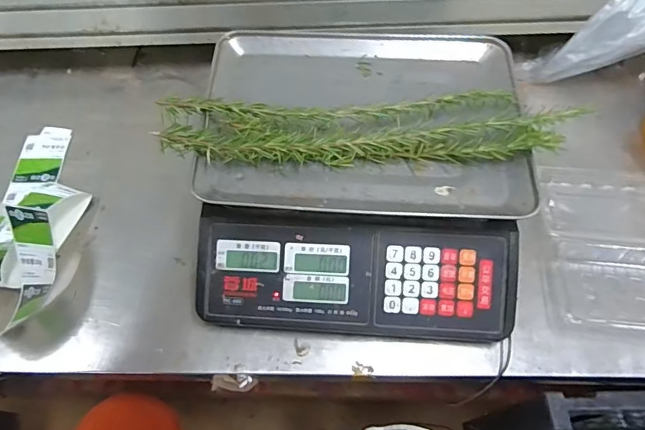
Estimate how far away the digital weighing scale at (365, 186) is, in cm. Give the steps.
Endpoints: (194, 163), (535, 171)
Physical size: about 37.7 cm
Apparent size = sqrt((535 - 194)^2 + (171 - 163)^2) = 341 px
Focal length: about 450 px
Depth = focal length * physical size / apparent size = 450 * 37.7 / 341 = 49.8 cm
